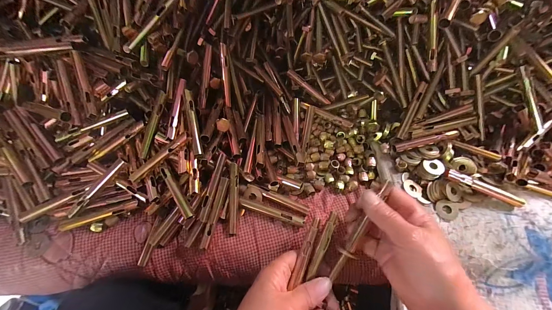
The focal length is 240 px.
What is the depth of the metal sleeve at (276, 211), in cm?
28.9
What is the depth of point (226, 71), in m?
0.326
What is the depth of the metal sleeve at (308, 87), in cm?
35.8
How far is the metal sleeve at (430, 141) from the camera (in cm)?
31.1
